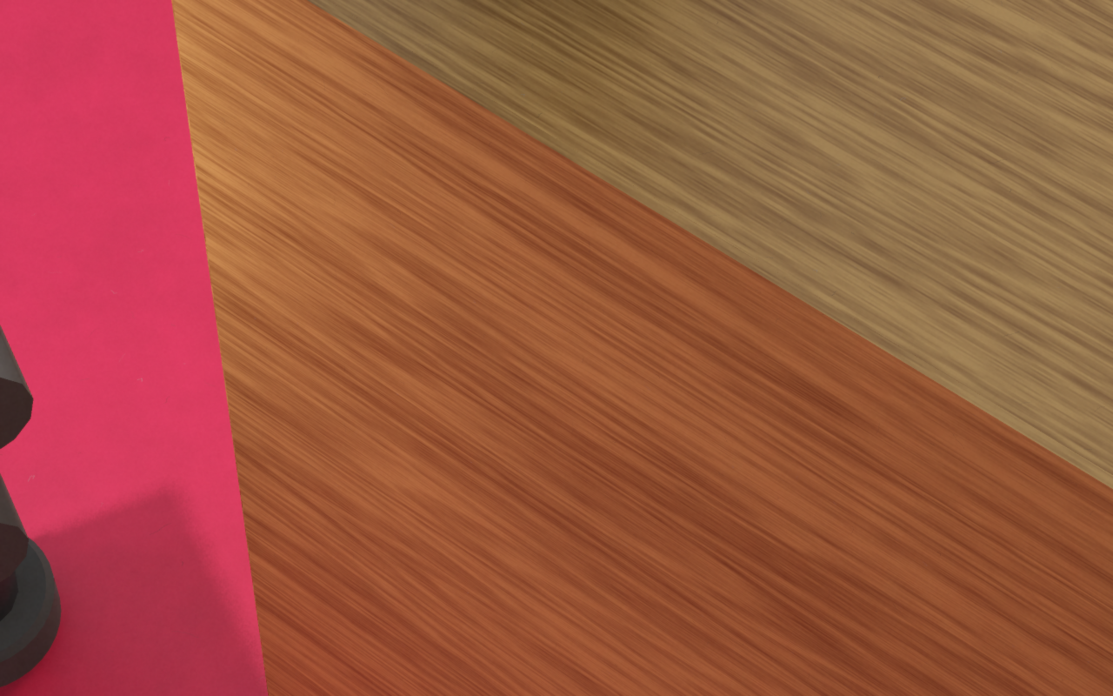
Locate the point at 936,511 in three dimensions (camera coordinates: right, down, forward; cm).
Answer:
(11.8, 5.1, 73.1)

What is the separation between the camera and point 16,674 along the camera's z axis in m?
1.28

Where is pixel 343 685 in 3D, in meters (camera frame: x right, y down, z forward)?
(-0.107, 0.169, 1.184)

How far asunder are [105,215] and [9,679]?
321 millimetres

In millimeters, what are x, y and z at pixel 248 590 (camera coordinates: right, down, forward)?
(-173, 136, 1326)

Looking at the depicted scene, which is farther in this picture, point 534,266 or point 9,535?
point 9,535

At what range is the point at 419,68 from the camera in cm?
74.0

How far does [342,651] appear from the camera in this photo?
115.1 centimetres

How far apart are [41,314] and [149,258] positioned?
0.244ft

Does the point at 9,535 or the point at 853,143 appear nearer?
the point at 853,143

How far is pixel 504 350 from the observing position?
0.83 metres

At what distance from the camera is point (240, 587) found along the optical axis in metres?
1.33

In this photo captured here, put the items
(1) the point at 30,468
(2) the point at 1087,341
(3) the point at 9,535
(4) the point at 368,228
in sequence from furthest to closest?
(1) the point at 30,468
(3) the point at 9,535
(4) the point at 368,228
(2) the point at 1087,341

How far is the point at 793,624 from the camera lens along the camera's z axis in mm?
841

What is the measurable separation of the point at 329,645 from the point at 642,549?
0.32 m

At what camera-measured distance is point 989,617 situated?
0.76m

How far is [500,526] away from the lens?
0.94 meters

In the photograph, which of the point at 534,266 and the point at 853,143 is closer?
the point at 853,143

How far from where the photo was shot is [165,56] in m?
1.54

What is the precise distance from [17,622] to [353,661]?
225mm

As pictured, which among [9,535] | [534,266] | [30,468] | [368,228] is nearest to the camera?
[534,266]

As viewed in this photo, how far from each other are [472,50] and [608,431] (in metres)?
0.15

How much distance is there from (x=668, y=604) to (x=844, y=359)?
0.21 m
